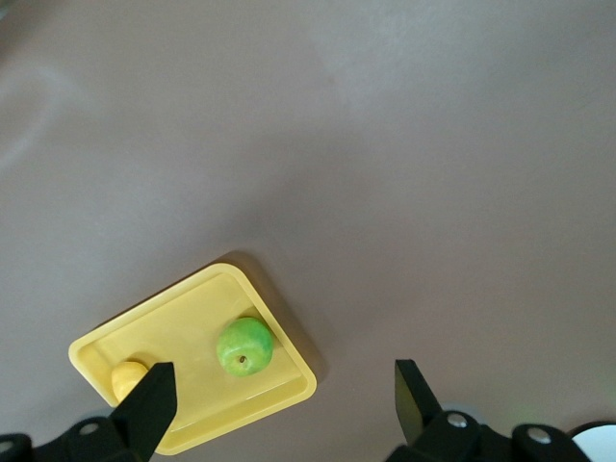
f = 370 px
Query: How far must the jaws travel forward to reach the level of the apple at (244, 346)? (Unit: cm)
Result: 33.5 cm
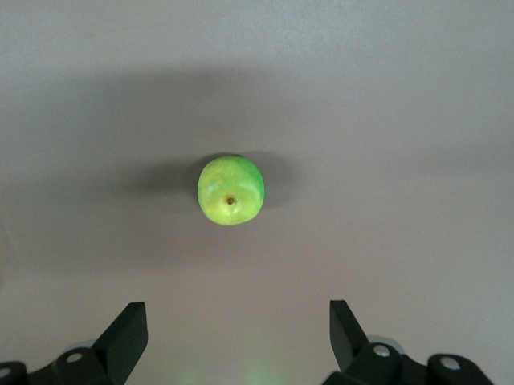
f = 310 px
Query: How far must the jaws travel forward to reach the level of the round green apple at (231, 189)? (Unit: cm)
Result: 18.8 cm
